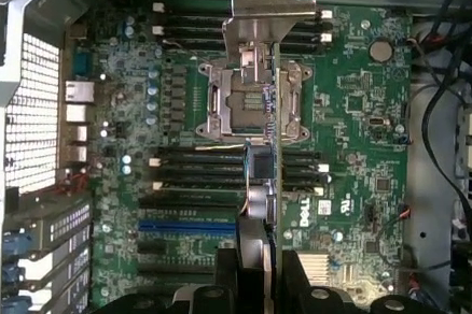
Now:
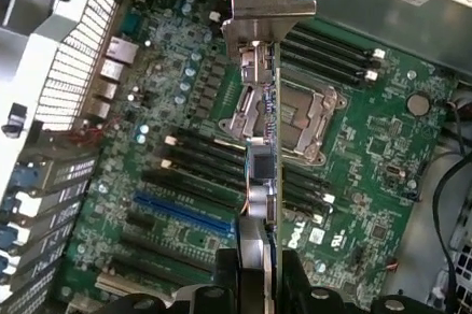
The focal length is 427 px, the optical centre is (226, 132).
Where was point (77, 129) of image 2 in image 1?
[61, 180]
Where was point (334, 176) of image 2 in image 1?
[323, 145]
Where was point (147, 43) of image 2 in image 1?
[102, 77]
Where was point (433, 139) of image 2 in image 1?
[406, 79]
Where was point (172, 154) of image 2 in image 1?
[161, 174]
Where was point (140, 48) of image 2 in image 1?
[97, 84]
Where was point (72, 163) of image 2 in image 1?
[66, 215]
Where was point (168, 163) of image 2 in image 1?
[160, 185]
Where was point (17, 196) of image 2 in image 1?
[19, 264]
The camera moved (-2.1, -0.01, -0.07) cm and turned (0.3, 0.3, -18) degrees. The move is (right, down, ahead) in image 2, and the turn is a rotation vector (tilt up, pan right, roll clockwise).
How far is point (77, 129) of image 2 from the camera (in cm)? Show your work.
In image 1: (61, 180)
Lens distortion: small
Corrected for the turn = (61, 180) rotated by (-0.3, -0.3, 18) degrees = (51, 129)
Parallax in x = 51 - 77 = -26 px
Pixels from centre = 51 - 226 = -175 px
Depth = (focal length * move right - pixels from centre * move ahead) / parallax = (427 * (-2.1) - (-175) * (-0.07)) / (-26) = (-896.7 - 12.25) / (-26) = -908.95 / (-26) = 35.0 cm
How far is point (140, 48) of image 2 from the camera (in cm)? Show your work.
In image 1: (97, 84)
Lens distortion: small
Corrected for the turn = (97, 84) rotated by (-0.3, -0.3, 18) degrees = (116, 48)
Parallax in x = 116 - 140 = -24 px
Pixels from centre = 116 - 226 = -110 px
Depth = (focal length * move right - pixels from centre * move ahead) / parallax = (427 * (-2.1) - (-110) * (-0.07)) / (-24) = (-896.7 - 7.7) / (-24) = -904.4 / (-24) = 37.7 cm
